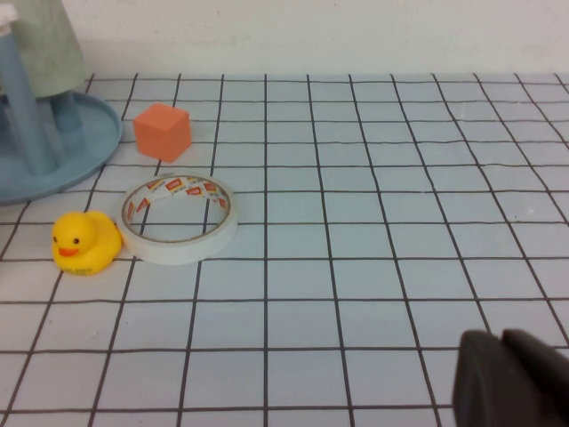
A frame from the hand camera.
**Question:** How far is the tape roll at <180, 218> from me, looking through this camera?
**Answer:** 451 mm.

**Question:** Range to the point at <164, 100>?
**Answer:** 601 mm.

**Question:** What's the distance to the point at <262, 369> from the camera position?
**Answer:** 343 mm.

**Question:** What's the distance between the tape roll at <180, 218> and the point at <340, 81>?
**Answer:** 297 mm.

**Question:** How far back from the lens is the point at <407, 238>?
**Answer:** 439 mm.

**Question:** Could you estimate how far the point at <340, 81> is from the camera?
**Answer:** 642 mm.

